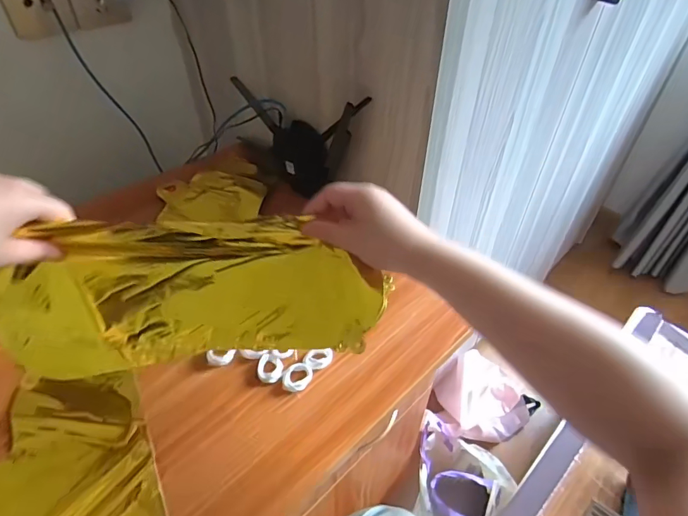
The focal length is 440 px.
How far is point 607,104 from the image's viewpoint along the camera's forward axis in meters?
0.89

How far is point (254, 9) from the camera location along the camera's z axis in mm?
633

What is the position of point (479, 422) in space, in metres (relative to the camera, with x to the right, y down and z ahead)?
(0.320, 0.388, 1.006)

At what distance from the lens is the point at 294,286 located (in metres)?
0.45

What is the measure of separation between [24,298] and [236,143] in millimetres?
487

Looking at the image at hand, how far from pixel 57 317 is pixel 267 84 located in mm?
443

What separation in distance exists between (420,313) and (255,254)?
235mm

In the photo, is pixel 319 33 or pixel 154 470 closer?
pixel 154 470

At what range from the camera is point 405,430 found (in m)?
0.76

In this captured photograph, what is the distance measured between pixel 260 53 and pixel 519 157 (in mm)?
456

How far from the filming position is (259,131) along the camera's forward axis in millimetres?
864

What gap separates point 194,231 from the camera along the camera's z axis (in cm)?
41.7

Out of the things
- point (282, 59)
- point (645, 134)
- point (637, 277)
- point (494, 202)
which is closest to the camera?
point (282, 59)

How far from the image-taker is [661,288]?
1.50 meters

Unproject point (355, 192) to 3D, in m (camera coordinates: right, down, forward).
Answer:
(0.012, -0.061, 0.407)

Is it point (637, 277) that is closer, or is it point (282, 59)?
point (282, 59)

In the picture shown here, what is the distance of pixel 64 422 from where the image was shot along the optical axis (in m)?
0.48

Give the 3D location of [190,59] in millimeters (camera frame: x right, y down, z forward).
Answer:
(-284, -372, 848)

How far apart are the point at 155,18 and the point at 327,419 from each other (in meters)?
0.75

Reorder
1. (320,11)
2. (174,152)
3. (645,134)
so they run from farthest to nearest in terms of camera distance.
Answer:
(645,134) → (174,152) → (320,11)

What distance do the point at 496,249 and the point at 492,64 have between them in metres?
0.51

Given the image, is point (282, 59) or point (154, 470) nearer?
point (154, 470)

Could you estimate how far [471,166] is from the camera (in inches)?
24.65
